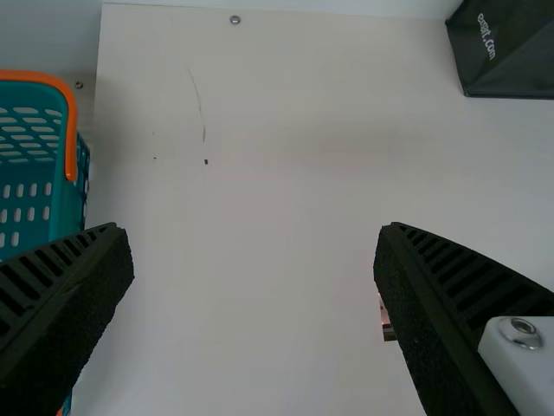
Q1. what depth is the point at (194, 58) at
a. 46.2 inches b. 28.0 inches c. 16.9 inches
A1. c. 16.9 inches

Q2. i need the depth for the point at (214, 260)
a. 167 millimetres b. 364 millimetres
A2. b. 364 millimetres

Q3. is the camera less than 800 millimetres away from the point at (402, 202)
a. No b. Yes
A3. b. Yes

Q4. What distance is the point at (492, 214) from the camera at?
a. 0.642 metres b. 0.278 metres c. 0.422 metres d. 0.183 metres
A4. c. 0.422 metres

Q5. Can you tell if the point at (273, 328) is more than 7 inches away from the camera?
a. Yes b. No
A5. a. Yes

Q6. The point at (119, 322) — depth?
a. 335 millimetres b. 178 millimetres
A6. a. 335 millimetres

